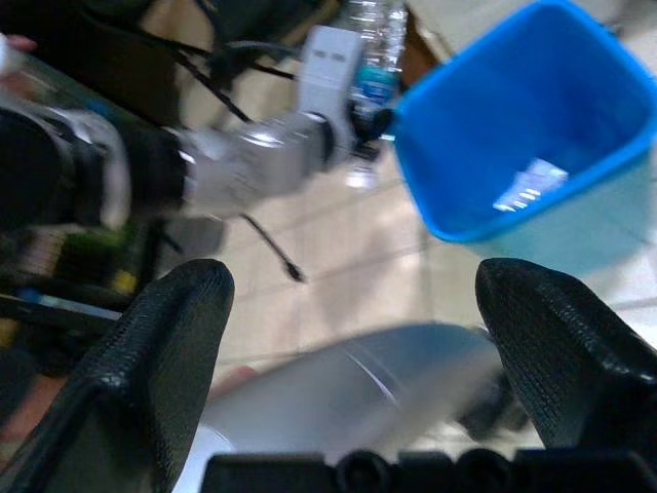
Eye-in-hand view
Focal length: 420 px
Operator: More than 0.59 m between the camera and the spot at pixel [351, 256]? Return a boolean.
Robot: true
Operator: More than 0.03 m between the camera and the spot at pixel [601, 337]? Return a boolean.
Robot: true
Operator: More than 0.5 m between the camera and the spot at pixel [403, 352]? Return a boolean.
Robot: false
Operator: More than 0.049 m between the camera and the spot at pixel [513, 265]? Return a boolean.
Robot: true
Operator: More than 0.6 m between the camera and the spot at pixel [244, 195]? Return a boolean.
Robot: false
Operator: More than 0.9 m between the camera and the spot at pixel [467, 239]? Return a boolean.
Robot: false
